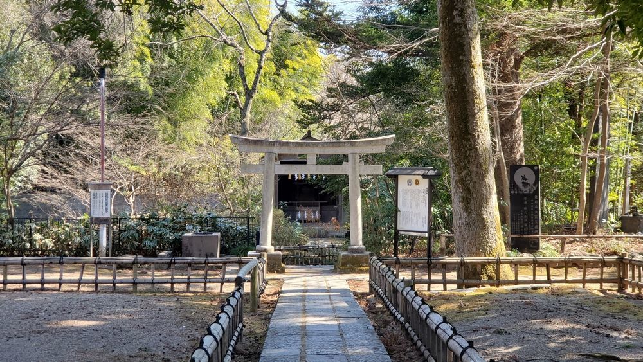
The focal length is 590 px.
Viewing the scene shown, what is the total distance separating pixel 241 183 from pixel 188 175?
1995 mm

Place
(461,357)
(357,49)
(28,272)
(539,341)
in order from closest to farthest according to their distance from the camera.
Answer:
(461,357)
(539,341)
(28,272)
(357,49)

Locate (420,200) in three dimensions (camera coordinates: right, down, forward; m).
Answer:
(1.82, 0.37, 10.88)

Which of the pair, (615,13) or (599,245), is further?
(599,245)

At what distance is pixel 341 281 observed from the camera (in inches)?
449

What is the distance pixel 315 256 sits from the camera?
1589 cm

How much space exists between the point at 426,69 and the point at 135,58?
1073 cm

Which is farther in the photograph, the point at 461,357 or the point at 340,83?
the point at 340,83

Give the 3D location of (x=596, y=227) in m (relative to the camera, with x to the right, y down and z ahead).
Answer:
(8.18, 1.40, 17.62)

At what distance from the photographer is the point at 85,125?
17.2 meters

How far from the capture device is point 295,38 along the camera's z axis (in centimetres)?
2994

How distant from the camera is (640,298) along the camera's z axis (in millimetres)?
8680

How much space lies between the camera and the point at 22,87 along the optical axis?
16234mm

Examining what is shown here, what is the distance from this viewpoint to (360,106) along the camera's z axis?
18453 millimetres

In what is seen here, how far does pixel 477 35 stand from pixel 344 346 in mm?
5918

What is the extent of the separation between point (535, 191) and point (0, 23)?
15.7 metres

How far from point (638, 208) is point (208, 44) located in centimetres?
1901

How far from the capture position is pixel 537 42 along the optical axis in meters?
15.6

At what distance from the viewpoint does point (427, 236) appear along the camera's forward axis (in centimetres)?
1059

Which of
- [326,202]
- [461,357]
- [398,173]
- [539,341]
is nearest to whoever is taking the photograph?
[461,357]

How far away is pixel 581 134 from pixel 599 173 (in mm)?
4228

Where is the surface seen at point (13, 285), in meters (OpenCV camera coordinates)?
(-5.70, 1.94, 10.98)

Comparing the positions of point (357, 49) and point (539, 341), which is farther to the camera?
point (357, 49)
